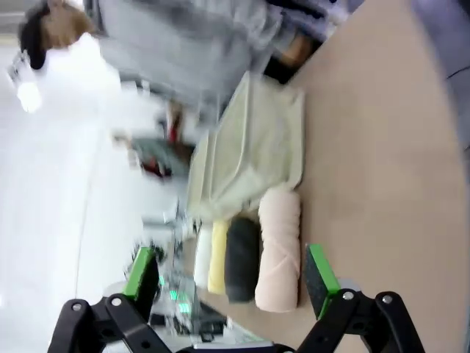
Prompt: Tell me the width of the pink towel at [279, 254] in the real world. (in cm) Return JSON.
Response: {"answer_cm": 6.7}

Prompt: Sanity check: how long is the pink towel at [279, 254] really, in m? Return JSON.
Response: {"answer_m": 0.217}

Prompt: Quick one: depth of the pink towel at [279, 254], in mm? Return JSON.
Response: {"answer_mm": 440}

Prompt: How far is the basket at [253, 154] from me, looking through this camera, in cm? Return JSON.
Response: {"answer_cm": 48.1}

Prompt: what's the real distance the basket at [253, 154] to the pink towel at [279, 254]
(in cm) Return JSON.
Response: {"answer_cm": 18.2}

